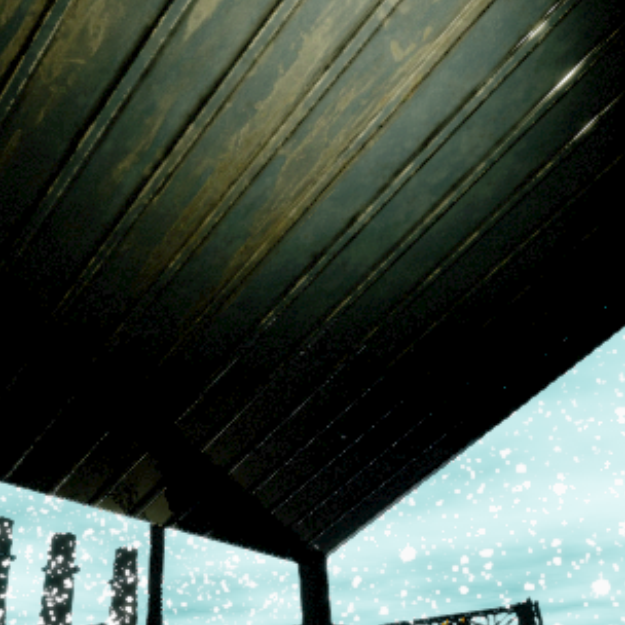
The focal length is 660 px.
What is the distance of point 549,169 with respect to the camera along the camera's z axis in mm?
5520

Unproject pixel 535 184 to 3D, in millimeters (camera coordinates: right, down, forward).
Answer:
(1601, -867, 5552)

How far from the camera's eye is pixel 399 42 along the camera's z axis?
4430 millimetres

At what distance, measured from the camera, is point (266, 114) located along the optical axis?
14.2ft

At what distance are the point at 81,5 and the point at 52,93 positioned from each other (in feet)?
1.49

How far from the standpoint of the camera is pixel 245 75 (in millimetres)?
4135

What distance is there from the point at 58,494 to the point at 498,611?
1143 inches

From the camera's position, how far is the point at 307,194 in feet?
15.6

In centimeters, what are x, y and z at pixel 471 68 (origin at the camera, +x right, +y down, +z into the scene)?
(93, -144, 474)

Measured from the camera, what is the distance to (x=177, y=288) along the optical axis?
478 centimetres

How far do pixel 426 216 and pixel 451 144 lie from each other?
20.7 inches

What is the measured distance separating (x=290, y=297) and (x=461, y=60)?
72.8 inches

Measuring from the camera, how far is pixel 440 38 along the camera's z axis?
4528 mm

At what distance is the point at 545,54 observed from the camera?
193 inches

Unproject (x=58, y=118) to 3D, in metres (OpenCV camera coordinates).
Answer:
(-1.45, -1.05, 3.81)

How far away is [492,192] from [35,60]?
3.33 m

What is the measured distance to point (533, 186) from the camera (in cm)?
556
